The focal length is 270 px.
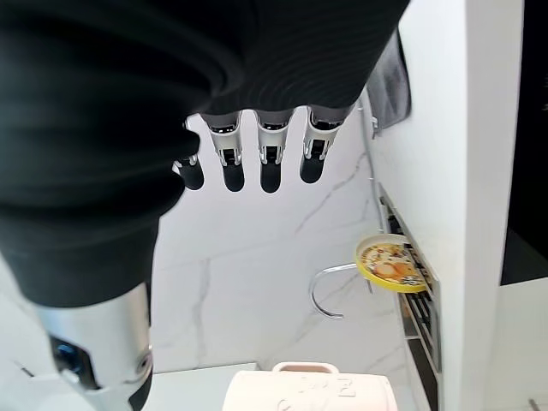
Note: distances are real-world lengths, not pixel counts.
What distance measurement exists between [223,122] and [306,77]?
0.171 ft

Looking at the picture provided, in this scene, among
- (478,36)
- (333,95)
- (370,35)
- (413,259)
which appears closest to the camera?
(370,35)

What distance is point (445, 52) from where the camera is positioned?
0.24 meters

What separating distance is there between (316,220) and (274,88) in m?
0.91

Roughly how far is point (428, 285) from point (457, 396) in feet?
0.68

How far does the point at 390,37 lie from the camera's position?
0.08 metres

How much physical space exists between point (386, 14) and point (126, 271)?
0.09 metres

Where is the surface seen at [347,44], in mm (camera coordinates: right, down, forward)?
(23, -47, 72)

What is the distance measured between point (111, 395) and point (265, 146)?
5.47 inches

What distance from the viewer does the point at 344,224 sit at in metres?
0.97

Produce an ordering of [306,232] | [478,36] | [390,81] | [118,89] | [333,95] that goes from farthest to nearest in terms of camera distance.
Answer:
[306,232] > [390,81] > [478,36] > [333,95] > [118,89]

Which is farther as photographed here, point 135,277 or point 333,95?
point 333,95

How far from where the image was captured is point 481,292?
0.36 meters

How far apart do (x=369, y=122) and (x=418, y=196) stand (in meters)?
0.42

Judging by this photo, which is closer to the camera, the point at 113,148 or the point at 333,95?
the point at 113,148

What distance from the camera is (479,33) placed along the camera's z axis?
8.40 inches

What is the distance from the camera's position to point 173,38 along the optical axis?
48 mm

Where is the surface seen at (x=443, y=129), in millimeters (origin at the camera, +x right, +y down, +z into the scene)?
(189, -94, 283)

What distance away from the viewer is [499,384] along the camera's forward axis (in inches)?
20.51

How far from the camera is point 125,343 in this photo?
70mm

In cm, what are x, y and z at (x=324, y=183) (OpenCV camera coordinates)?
(20.8, -12.2, 89.6)

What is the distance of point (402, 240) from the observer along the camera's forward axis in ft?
2.21

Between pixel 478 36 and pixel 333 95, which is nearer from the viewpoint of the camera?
pixel 333 95
